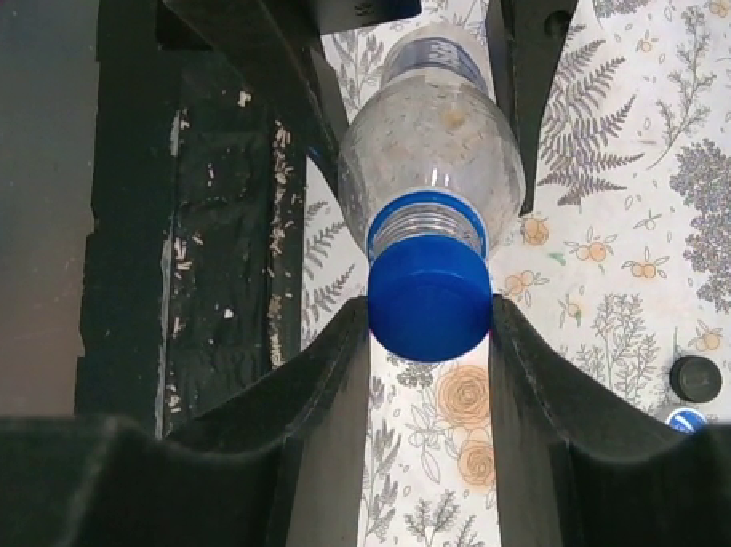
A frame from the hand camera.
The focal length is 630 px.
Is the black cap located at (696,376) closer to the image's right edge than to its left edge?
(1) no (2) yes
2

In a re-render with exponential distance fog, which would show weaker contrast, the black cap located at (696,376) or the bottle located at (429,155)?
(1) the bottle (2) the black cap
2

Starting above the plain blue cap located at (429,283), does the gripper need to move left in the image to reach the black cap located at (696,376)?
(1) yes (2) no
2

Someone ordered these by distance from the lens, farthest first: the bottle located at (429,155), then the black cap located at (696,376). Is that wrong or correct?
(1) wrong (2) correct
1

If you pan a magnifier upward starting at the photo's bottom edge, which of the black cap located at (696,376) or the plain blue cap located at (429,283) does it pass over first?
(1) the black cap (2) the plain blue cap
1

